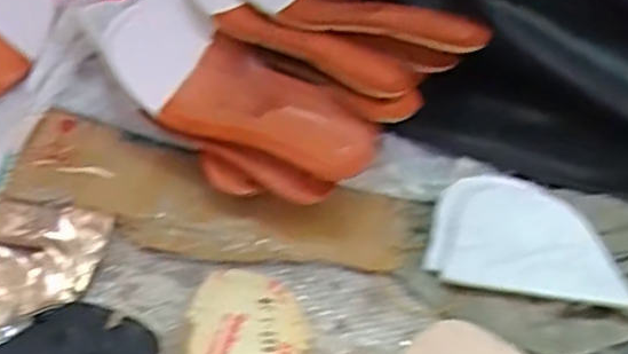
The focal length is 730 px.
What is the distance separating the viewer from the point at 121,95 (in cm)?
68.0

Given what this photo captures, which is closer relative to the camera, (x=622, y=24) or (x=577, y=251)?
(x=577, y=251)

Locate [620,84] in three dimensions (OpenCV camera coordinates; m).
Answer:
(0.236, -0.072, 0.601)

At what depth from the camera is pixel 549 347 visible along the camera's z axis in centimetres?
51.7

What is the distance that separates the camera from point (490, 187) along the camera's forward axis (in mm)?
576

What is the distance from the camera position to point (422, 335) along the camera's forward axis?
51.1cm

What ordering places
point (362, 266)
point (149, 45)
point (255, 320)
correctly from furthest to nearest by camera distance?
1. point (149, 45)
2. point (362, 266)
3. point (255, 320)

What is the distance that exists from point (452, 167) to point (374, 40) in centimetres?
12.2

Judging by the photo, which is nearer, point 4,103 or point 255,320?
point 255,320

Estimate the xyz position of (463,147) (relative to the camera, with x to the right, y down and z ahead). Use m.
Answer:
(0.124, -0.025, 0.629)

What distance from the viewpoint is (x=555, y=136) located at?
2.022 ft

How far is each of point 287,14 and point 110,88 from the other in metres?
0.18

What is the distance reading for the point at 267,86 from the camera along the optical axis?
600 mm

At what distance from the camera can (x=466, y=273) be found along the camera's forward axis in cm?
54.3

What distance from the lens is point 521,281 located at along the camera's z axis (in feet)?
1.77

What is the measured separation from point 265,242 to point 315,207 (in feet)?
0.16

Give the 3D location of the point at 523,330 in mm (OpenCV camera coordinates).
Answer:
(144, 106, 524)

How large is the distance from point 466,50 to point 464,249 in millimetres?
164

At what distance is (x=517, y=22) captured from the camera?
23.93 inches

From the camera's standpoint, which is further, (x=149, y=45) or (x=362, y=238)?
(x=149, y=45)

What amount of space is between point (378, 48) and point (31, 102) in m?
0.32

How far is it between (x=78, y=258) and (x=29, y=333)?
0.220 feet

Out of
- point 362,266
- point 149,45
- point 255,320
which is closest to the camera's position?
point 255,320
